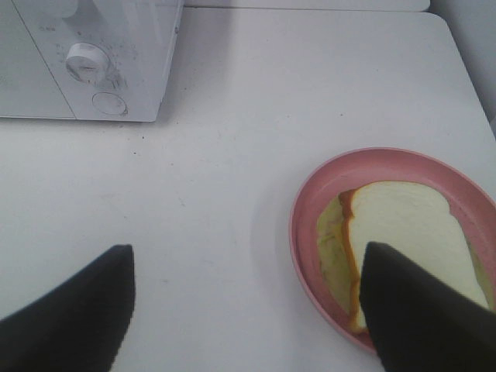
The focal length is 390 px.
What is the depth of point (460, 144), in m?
0.459
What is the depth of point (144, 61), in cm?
39.2
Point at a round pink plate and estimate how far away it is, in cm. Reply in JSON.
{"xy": [352, 170], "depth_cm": 41.6}
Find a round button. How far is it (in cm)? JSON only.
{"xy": [109, 104], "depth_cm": 42.9}
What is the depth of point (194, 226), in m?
0.396
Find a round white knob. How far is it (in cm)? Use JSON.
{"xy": [87, 62], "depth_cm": 35.8}
